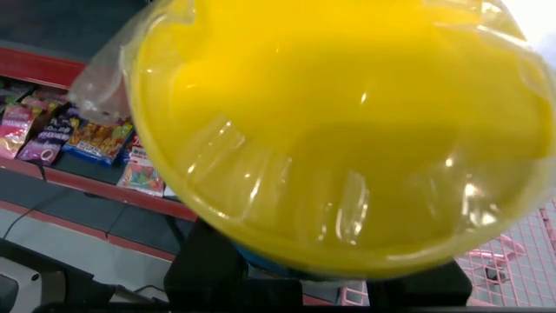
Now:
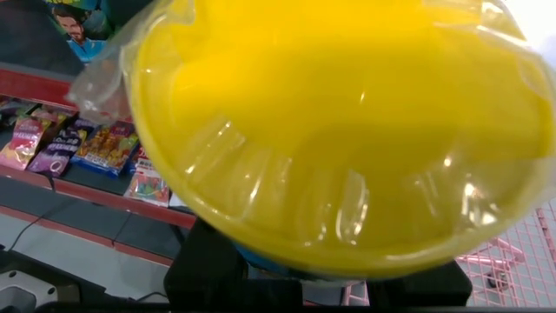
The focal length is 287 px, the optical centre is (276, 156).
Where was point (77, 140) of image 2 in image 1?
[69, 128]
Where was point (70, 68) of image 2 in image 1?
[58, 44]
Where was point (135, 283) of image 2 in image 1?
[129, 275]
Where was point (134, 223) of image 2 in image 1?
[128, 216]
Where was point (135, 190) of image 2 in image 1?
[128, 180]
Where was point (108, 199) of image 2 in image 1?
[100, 189]
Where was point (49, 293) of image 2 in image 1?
[32, 279]
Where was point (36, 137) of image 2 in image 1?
[27, 125]
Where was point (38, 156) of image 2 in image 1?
[28, 145]
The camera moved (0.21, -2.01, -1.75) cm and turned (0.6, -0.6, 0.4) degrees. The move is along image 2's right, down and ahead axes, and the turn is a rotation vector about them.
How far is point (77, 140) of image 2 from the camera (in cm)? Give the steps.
Match in image 1: (69, 128)
Lens distortion: small
Without the rotation = (69, 128) rotated by (-0.6, 0.6, -0.4) degrees = (74, 133)
Parallax in y = 133 - 140 = -7 px, too small to triangulate
Depth by eye ~ 85.6 cm
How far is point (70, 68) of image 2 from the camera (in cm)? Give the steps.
Match in image 1: (58, 44)
Lens distortion: small
Without the rotation = (58, 44) rotated by (-0.6, 0.6, -0.4) degrees = (63, 50)
Parallax in y = 50 - 68 = -18 px
Pixels from centre = 50 - 156 = -106 px
Depth = (focal length * move down - pixels from centre * move ahead) / parallax = (287 * (-2.01) - (-106) * (-1.75)) / (-18) = (-576.87 - 185.5) / (-18) = -762.37 / (-18) = 42.4 cm
